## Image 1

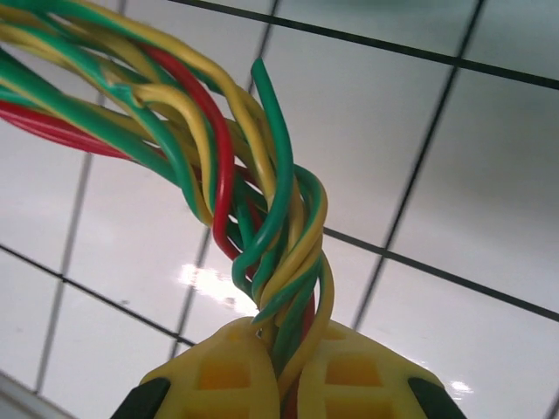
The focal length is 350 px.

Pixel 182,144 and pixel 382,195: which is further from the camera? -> Ranking pixel 182,144 and pixel 382,195 by depth, the farther comes out as pixel 382,195.
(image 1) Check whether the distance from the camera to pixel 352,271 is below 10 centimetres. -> no
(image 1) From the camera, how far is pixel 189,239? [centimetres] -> The depth of pixel 189,239 is 21.4 centimetres.
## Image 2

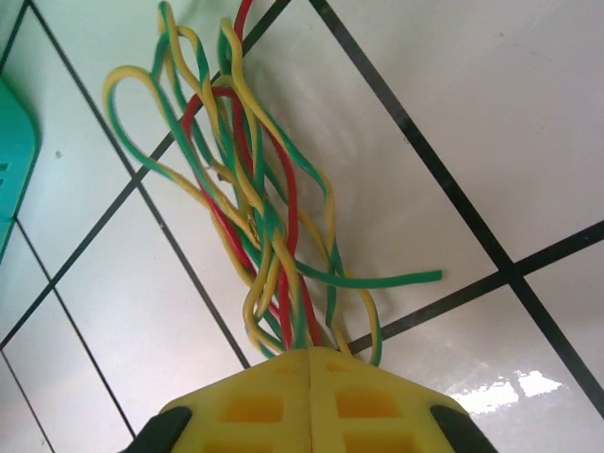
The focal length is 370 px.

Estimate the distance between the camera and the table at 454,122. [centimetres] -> The photo places the table at 454,122 at a depth of 9.5 centimetres.
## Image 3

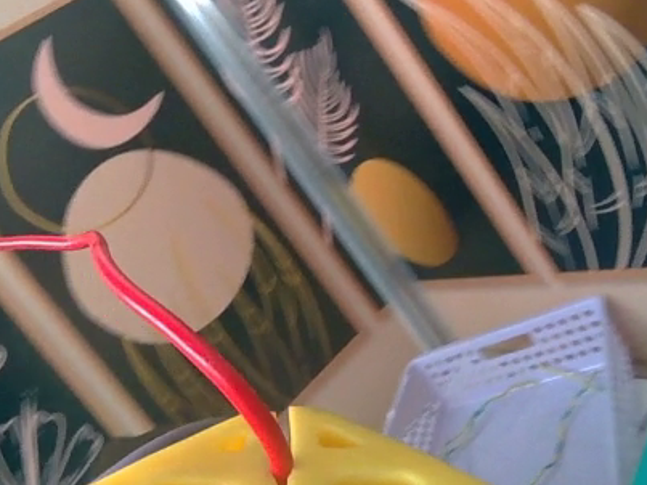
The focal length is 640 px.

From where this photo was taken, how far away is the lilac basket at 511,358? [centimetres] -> The photo places the lilac basket at 511,358 at a depth of 79.0 centimetres.
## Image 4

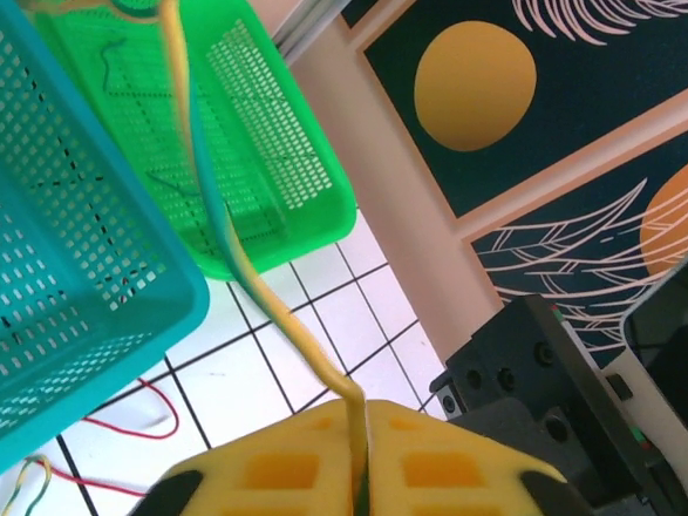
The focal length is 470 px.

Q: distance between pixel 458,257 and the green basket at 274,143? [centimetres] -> The direct distance between pixel 458,257 and the green basket at 274,143 works out to 33.4 centimetres.
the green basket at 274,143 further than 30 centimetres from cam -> yes
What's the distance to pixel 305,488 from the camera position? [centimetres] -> In camera coordinates, pixel 305,488 has a depth of 6.5 centimetres.
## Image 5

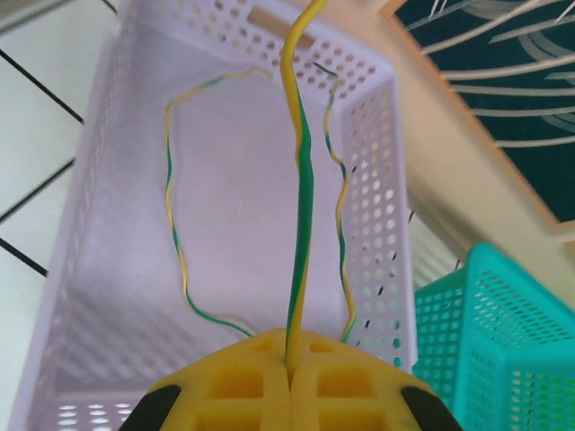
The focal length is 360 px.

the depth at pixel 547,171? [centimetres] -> The photo places pixel 547,171 at a depth of 37.5 centimetres.
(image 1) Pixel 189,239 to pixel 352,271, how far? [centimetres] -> As the crow flies, pixel 189,239 to pixel 352,271 is 10.1 centimetres.
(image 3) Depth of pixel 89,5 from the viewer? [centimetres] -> From the look of it, pixel 89,5 is 79.3 centimetres from the camera.
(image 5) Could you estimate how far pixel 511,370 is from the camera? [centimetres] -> The camera sees pixel 511,370 at a depth of 45.1 centimetres.
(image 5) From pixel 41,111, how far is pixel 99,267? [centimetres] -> The segment joining pixel 41,111 and pixel 99,267 has a length of 12.4 centimetres.
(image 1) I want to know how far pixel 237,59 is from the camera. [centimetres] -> Pixel 237,59 appears at a camera distance of 19.6 centimetres.
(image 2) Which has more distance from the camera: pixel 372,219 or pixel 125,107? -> Of pixel 125,107 and pixel 372,219, the one sitting further away is pixel 125,107.
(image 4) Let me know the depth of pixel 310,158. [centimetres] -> From the look of it, pixel 310,158 is 57.6 centimetres from the camera.
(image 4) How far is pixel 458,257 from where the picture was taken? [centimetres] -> The camera is separated from pixel 458,257 by 72.6 centimetres.
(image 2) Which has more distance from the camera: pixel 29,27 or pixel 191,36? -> As for pixel 191,36 and pixel 29,27, the farther away is pixel 29,27.
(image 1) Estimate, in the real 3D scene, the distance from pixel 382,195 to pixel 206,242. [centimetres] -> The real-world distance between pixel 382,195 and pixel 206,242 is approximately 10.6 centimetres.
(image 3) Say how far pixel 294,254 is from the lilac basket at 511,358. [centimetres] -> Pixel 294,254 and the lilac basket at 511,358 sit about 32.0 centimetres from each other.
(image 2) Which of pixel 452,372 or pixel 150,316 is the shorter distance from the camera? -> In the depth comparison of pixel 452,372 and pixel 150,316, the closer one is pixel 452,372.
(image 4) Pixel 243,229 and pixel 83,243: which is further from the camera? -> Looking at pixel 243,229 and pixel 83,243, the one further back is pixel 243,229.
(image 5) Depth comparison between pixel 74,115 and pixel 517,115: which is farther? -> Between pixel 74,115 and pixel 517,115, the one lying at greater depth is pixel 517,115.
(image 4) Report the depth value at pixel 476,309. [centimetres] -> In camera coordinates, pixel 476,309 has a depth of 72.7 centimetres.
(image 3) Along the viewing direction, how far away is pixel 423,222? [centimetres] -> Pixel 423,222 has a depth from the camera of 86.4 centimetres.
